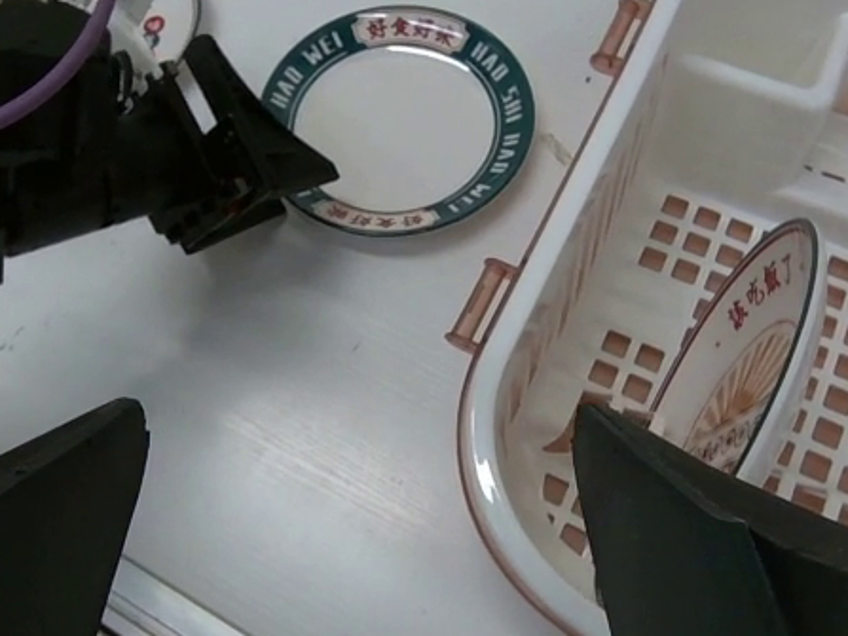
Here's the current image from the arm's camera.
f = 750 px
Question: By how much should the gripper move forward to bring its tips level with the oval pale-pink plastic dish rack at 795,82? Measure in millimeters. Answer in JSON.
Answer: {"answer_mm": 308}

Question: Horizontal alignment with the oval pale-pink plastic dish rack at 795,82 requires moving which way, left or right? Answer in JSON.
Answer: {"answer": "right"}

